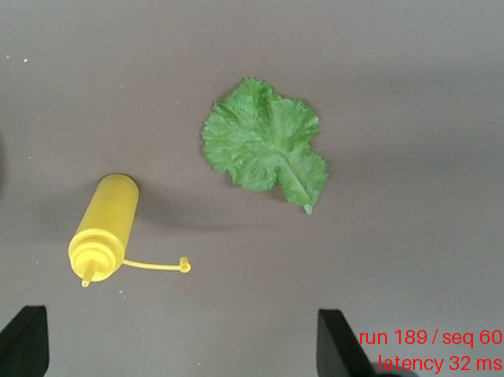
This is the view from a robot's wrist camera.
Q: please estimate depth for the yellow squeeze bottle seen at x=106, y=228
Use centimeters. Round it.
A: 40 cm
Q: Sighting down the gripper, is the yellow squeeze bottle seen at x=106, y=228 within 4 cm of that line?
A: nope
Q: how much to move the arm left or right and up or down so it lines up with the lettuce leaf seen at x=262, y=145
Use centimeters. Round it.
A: right by 6 cm, up by 3 cm
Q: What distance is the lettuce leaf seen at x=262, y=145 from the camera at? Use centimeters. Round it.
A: 50 cm
